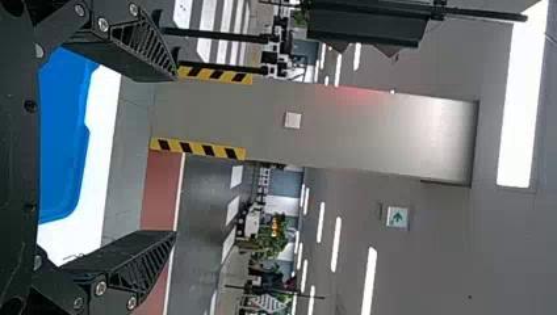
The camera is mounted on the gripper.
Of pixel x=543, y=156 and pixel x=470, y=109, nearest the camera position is pixel x=543, y=156.
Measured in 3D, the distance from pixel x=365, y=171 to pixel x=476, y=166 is eighty-nine centimetres.
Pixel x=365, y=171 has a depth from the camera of two hundred thirty-four centimetres.
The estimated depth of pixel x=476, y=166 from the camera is two hundred twenty-nine centimetres.
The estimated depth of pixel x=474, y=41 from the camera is two hundred fifty centimetres.
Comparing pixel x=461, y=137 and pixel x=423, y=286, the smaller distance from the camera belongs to pixel x=461, y=137.
